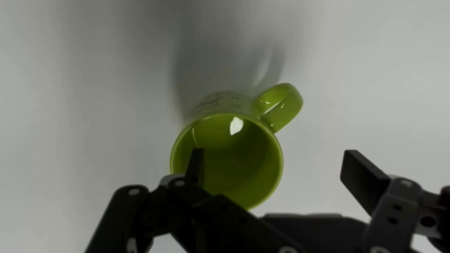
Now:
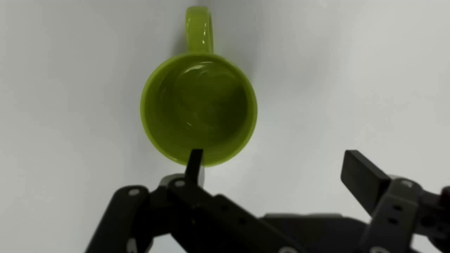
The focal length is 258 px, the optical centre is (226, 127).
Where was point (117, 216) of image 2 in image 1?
on the gripper
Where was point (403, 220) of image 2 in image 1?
on the gripper
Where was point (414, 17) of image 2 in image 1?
out of view
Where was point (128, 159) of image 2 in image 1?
hidden
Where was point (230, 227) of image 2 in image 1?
on the gripper
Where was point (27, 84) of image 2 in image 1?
hidden
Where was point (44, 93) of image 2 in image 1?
hidden
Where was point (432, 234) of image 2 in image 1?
on the gripper
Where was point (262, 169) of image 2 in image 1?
hidden
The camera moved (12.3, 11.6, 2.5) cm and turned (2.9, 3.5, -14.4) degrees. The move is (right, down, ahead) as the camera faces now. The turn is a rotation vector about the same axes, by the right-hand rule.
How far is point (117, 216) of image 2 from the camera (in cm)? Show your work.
In image 1: it moves with the camera, so can't triangulate
Depth by eye ≈ 9.3 cm
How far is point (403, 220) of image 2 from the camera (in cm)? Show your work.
In image 1: it moves with the camera, so can't triangulate
Depth by eye ≈ 8.5 cm
